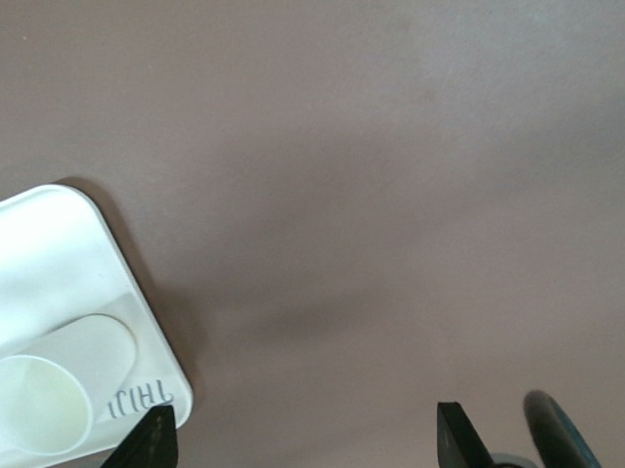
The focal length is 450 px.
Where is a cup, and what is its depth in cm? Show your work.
Pixel: (43, 406)
Edges: (39, 340), (88, 434)
Apparent span = √((88 − 39)² + (434 − 340)²) = 106 px
Real span ≈ 7.1 cm
Depth = focal length × real span ÷ apparent span = 450 × 7.1 ÷ 106 = 30.1 cm
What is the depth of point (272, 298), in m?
0.340
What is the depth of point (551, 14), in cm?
27.4
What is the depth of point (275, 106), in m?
0.300
